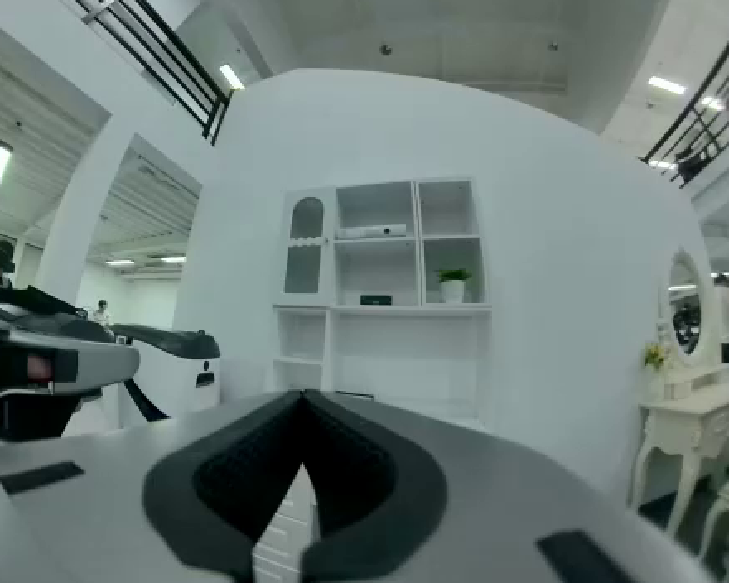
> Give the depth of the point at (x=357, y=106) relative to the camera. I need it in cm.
Close to 169.1 cm.
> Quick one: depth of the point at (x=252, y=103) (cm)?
I'd say 195.9 cm.
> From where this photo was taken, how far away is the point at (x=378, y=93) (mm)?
Depth: 1699 mm.
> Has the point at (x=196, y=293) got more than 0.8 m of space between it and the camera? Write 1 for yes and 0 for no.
1
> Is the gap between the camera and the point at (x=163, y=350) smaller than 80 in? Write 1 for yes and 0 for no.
1
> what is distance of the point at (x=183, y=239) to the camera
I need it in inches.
121.1 in or so.
